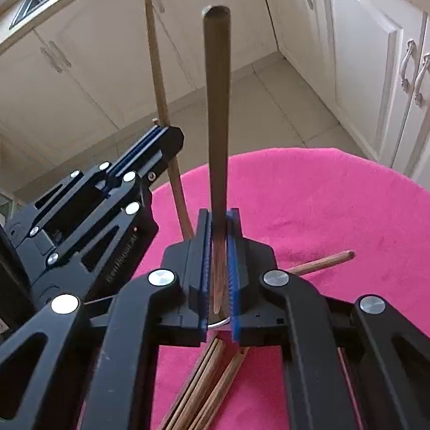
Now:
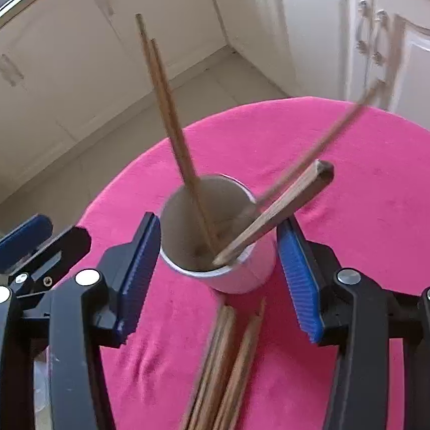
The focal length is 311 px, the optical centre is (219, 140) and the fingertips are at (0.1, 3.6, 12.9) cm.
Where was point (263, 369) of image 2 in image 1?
[236, 397]
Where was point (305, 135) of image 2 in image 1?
[322, 193]
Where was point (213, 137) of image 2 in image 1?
[233, 178]
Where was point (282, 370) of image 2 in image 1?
[252, 401]
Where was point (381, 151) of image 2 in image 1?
[390, 223]
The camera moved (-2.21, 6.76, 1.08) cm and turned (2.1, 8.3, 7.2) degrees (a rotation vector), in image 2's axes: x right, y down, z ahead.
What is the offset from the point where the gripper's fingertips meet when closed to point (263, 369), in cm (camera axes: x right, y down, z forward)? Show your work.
In image 1: (236, 397)
Lens distortion: too large to triangulate
Depth ≈ 22.5 cm
Right of the camera ≈ 4.1 cm
Down from the camera ≈ 20.9 cm
From the fingertips = (right, down, depth) - fingertips = (4.1, 20.9, 22.5) - (0.1, 3.6, 12.9) = (4.0, 17.3, 9.6) cm
If I closed now, would that point be between the fingertips? no
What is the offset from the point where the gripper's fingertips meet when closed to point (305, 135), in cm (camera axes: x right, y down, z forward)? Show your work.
In image 1: (322, 193)
Lens distortion: small
With the camera's turn undone = (322, 193) rotated by (-2.1, -8.3, -7.2) degrees = (281, 192)
Disparity in y = 192 - 135 = 57 px
Pixels from centre = 192 - 140 = 52 px
Depth = (focal length · move down - pixels from centre · move ahead) / disparity = (311 · 6.76 - 52 · 1.08) / 57 = (2102.36 - 56.16) / 57 = 2046.2 / 57 = 35.9 cm
Right of the camera ≈ 10.2 cm
Down from the camera ≈ -0.6 cm
From the fingertips = (right, down, depth) - fingertips = (10.2, -0.6, 35.9) - (0.1, 3.6, 12.9) = (10.1, -4.2, 23.0) cm
If I closed now, would that point be between the fingertips? no
